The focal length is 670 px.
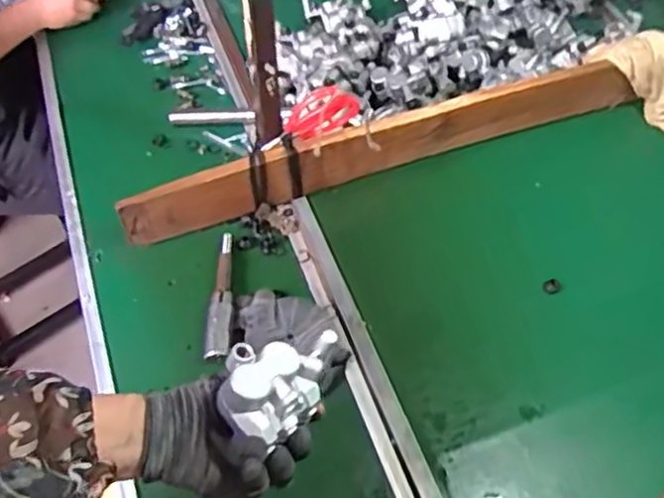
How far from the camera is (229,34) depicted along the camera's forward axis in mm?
1110

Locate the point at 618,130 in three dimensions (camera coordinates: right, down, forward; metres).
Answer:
(0.417, -0.172, 0.981)

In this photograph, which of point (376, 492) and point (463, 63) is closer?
point (376, 492)

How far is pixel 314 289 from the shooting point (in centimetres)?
82.7

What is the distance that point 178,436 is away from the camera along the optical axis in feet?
1.56

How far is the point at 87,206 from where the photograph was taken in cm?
89.9

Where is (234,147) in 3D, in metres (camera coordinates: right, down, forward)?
(-0.140, -0.145, 0.966)

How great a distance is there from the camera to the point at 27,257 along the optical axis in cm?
175.6

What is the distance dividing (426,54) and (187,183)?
17.62 inches

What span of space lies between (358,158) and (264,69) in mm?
195

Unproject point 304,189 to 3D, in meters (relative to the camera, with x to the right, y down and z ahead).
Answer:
(-0.036, -0.078, 0.894)

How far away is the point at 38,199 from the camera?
3.829 feet

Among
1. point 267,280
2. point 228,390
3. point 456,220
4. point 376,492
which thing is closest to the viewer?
point 228,390

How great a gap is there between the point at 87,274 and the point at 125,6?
56.5cm

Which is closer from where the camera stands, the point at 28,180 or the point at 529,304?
the point at 529,304

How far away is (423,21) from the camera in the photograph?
103.4cm

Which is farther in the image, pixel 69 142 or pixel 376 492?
pixel 69 142

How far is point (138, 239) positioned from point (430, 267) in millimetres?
382

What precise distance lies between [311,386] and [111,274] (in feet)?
1.42

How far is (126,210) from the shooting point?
0.79 m

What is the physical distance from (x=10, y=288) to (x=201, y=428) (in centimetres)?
137.5

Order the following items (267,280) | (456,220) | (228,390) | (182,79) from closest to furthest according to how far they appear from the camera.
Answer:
(228,390), (267,280), (456,220), (182,79)

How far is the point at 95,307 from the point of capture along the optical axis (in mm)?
820
